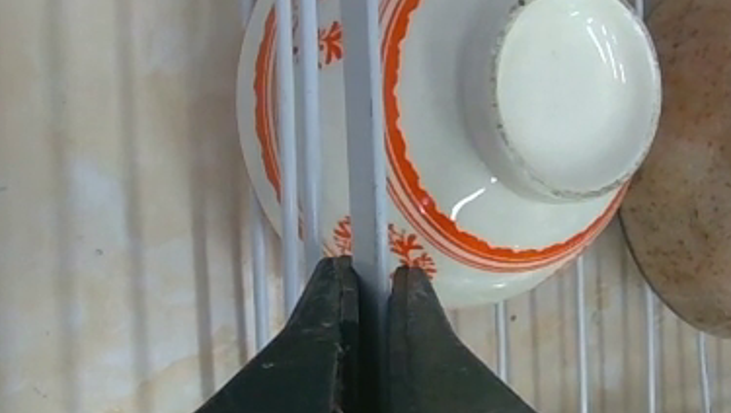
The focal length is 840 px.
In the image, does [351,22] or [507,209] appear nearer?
[351,22]

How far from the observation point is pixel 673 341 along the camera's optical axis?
0.317 meters

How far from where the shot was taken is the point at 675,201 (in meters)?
0.240

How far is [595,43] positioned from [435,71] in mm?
36

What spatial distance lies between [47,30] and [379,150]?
125 mm

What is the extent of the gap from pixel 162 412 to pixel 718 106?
0.572ft

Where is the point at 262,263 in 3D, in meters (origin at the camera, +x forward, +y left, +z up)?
(0.243, 0.030, -0.016)

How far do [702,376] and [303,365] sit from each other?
0.269 m

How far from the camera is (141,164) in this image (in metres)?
0.227

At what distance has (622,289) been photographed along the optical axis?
30.5 centimetres

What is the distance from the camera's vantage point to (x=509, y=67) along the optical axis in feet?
0.564

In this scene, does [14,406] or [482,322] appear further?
[482,322]

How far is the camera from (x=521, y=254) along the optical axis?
0.650ft

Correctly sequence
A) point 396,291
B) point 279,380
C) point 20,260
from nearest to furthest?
point 279,380
point 396,291
point 20,260

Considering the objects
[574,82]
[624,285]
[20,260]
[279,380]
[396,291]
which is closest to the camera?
[279,380]

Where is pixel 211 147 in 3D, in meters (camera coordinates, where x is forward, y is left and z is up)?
(0.235, 0.043, 0.017)

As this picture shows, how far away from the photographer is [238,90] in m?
0.225

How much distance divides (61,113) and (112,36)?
0.025 m

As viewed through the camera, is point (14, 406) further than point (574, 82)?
Yes

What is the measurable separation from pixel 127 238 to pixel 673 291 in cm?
16.2

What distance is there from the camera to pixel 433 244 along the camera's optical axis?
18.7cm

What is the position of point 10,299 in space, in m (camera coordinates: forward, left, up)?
(0.213, 0.089, -0.023)

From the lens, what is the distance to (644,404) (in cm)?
31.1
